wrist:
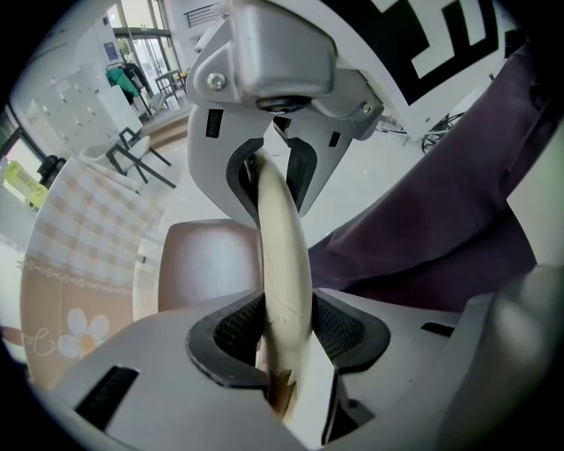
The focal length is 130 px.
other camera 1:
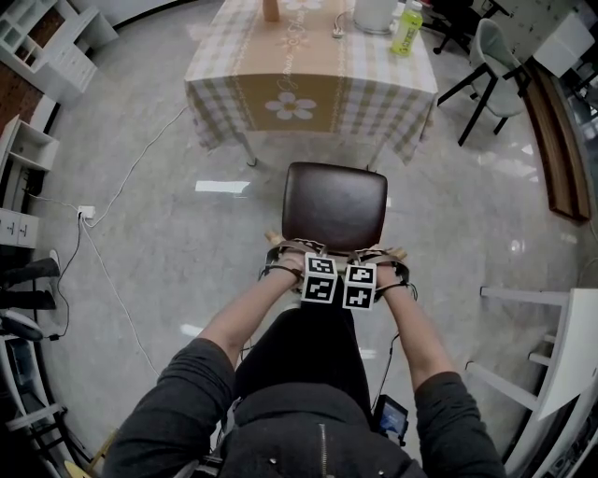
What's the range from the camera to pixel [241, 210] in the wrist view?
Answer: 105 mm.
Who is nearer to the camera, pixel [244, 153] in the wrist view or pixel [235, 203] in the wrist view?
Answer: Pixel [244, 153] in the wrist view.
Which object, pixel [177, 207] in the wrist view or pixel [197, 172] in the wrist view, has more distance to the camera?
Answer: Pixel [177, 207] in the wrist view.
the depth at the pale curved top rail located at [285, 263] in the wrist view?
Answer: 80 mm.
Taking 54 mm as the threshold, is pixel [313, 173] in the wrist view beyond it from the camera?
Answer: Yes.
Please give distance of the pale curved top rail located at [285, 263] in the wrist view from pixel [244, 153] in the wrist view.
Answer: 71 mm.
